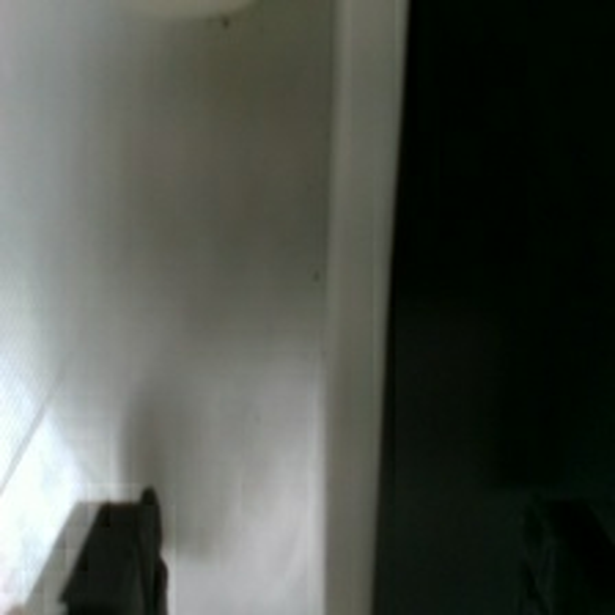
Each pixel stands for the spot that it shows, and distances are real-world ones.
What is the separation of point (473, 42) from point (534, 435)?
0.138 feet

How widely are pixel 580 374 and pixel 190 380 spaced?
76 mm

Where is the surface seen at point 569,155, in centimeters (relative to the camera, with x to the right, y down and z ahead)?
(4.5, -1.5, 7.7)

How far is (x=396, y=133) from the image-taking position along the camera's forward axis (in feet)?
0.234

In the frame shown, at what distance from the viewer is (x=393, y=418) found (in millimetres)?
81

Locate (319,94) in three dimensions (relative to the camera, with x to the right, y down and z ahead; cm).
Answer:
(0.1, -2.0, 7.5)

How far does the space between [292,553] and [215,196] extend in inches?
1.85

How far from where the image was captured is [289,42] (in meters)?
0.076

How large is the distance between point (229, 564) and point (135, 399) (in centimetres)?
2.9

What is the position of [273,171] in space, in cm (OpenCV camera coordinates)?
(-0.7, -1.4, 8.0)

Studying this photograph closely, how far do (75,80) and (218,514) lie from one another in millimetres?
55

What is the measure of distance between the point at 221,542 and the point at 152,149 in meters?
0.049

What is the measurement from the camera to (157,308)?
8.5 centimetres

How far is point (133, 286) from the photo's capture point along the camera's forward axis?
3.33 inches

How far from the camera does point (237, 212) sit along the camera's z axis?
0.082m

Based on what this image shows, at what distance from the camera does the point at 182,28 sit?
0.075 m

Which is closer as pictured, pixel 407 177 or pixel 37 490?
pixel 407 177

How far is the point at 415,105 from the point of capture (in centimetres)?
7.1

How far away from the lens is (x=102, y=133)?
79 mm
